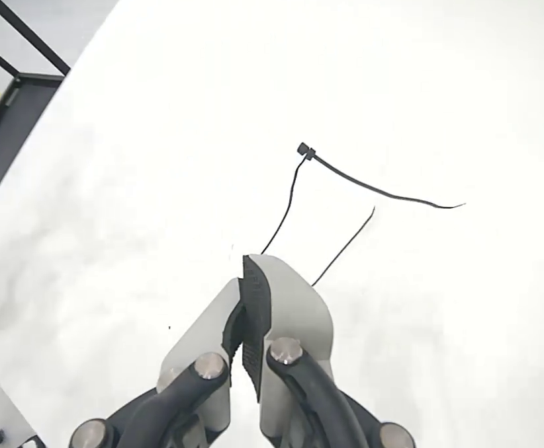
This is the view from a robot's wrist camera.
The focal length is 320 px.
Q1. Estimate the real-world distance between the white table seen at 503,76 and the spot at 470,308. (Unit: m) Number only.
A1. 0.187

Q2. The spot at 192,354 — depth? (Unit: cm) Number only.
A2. 8.4

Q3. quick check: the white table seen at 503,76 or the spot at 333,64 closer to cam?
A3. white table seen at 503,76

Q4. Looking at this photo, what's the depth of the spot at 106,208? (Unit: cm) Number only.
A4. 34.1

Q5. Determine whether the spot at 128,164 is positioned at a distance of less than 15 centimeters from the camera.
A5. nope

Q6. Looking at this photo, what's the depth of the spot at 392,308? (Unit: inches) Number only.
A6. 8.5

